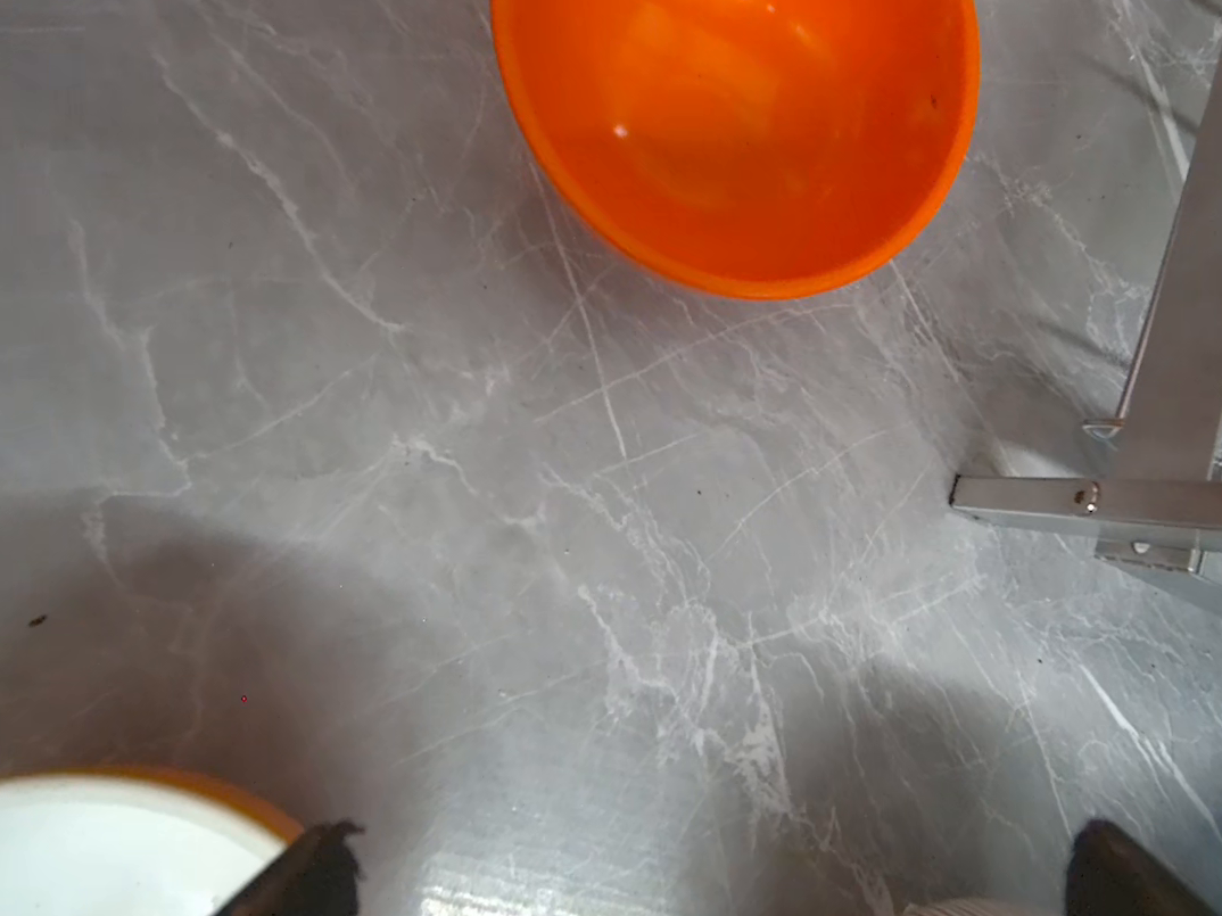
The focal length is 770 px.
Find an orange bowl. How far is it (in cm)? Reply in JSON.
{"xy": [729, 27], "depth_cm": 19.7}
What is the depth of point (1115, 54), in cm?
26.1
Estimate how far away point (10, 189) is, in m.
0.18
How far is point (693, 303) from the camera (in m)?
0.22
